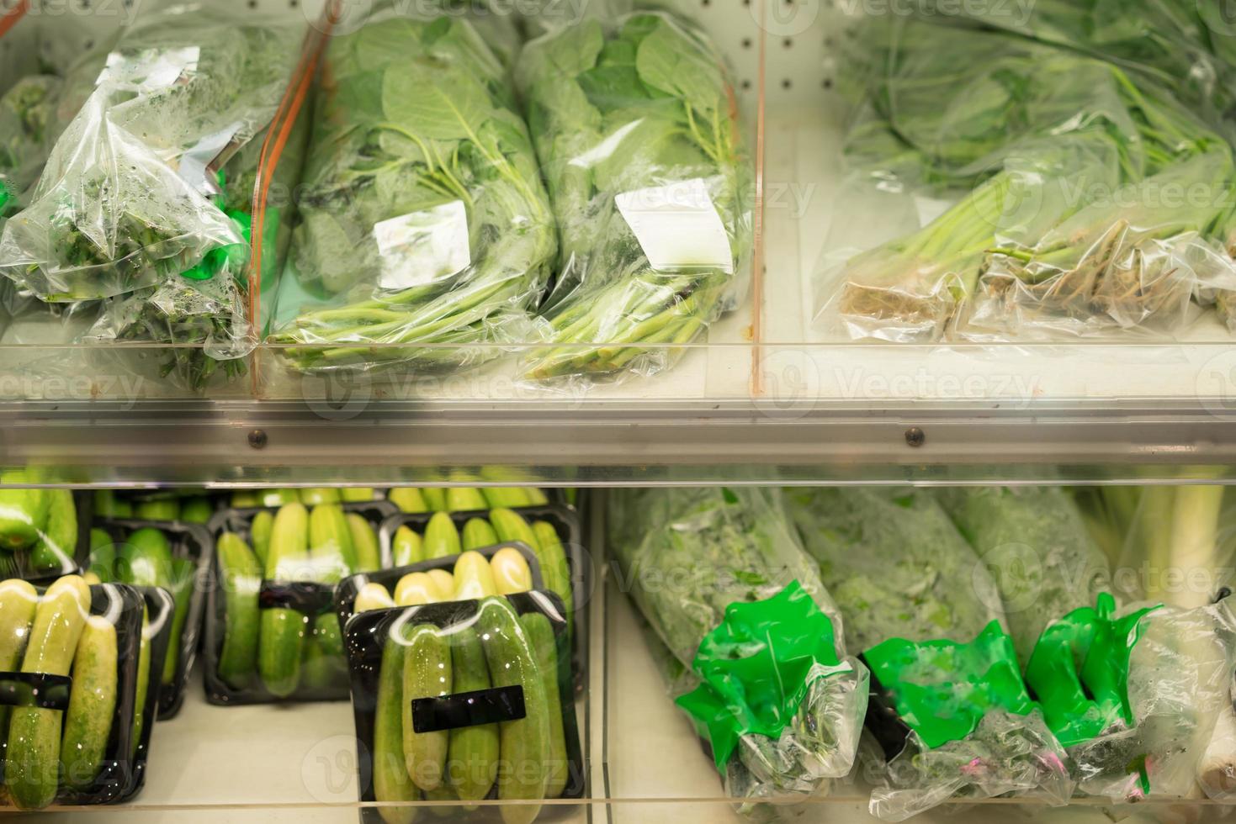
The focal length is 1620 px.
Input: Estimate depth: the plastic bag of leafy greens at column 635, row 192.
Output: The plastic bag of leafy greens at column 635, row 192 sits 1.35 m from the camera.
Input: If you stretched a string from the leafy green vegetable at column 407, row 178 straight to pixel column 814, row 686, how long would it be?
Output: Going straight from the leafy green vegetable at column 407, row 178 to pixel column 814, row 686 covers 0.53 m.
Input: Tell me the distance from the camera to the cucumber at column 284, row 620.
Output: In camera coordinates, the cucumber at column 284, row 620 has a depth of 1.44 m.
